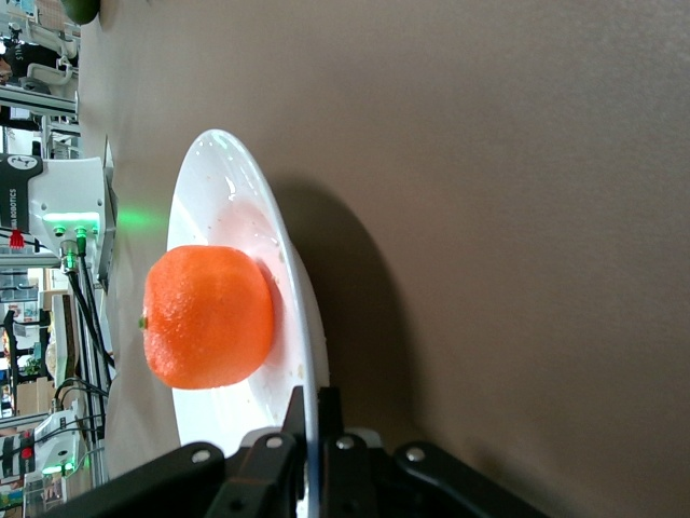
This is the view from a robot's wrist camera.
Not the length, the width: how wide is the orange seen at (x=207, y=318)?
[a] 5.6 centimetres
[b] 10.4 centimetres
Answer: [a]
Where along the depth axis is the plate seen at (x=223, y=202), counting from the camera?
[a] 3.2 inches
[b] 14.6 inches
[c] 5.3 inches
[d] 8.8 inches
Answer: [d]
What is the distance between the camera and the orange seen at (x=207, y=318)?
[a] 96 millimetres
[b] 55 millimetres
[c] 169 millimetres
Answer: [c]
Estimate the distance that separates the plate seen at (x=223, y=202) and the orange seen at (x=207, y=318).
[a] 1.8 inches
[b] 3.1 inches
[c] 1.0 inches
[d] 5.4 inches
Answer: [b]
